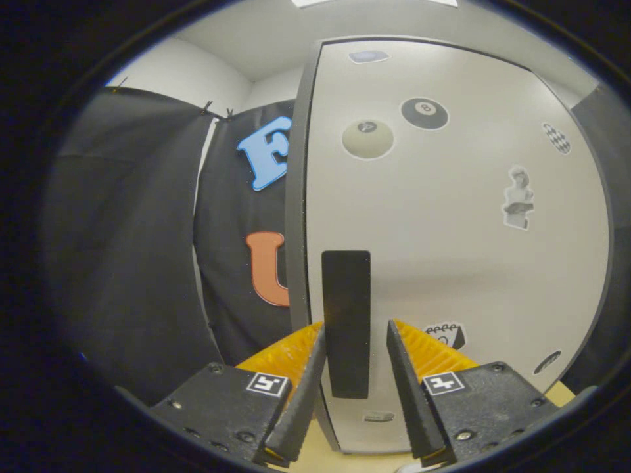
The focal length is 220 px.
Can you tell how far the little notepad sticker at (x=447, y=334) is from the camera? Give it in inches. 5
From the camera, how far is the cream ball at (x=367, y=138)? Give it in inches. 6
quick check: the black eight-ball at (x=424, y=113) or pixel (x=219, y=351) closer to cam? black eight-ball at (x=424, y=113)
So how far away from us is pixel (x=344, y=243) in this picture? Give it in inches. 6
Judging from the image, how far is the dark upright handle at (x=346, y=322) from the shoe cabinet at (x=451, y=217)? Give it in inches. 5
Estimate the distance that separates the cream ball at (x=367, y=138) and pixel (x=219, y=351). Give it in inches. 45
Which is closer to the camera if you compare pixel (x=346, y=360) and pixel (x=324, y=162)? pixel (x=346, y=360)
